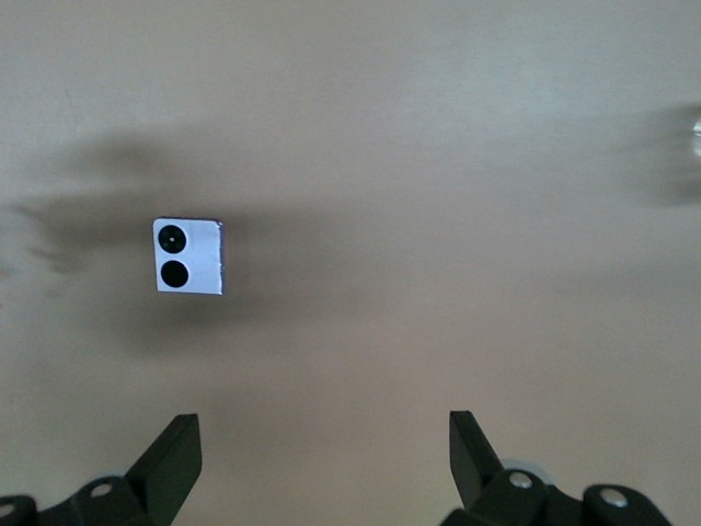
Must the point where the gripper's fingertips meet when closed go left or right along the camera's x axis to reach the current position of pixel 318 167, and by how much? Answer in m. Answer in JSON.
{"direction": "left", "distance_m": 0.026}

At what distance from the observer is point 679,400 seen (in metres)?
0.50

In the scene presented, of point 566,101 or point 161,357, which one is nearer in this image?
point 566,101

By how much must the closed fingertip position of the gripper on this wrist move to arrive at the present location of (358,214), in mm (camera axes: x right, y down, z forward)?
(17, -115, 299)

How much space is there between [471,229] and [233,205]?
10.30 inches

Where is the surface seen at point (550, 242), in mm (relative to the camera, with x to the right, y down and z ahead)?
(216, -24, 463)

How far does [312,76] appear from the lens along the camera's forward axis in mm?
430

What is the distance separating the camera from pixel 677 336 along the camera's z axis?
0.48 metres

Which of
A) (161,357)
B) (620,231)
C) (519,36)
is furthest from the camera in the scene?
(161,357)

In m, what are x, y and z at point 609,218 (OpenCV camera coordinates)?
(0.277, -0.050, 0.454)

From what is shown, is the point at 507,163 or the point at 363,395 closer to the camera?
the point at 507,163

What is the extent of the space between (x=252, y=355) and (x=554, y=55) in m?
0.46

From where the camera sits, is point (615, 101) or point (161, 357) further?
point (161, 357)

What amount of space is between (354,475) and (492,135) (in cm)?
44.6

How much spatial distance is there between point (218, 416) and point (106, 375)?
5.82 inches

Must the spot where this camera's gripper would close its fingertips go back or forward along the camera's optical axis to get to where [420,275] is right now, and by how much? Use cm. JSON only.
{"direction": "forward", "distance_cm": 31.4}

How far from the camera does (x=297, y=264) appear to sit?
0.48 m

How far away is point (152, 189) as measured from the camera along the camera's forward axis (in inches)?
18.28

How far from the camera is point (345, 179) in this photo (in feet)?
1.49

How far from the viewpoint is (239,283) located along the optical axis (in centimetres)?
48.8

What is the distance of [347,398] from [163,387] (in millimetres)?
230

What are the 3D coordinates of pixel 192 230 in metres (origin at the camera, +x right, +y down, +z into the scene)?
(-0.175, -0.037, 0.459)

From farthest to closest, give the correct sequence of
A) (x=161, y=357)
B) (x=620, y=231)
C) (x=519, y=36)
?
(x=161, y=357)
(x=620, y=231)
(x=519, y=36)

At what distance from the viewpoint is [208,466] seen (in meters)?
0.55

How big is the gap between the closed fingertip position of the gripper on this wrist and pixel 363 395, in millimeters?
369

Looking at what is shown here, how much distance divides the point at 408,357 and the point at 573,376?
7.82 inches

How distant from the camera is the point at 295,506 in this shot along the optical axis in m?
0.56
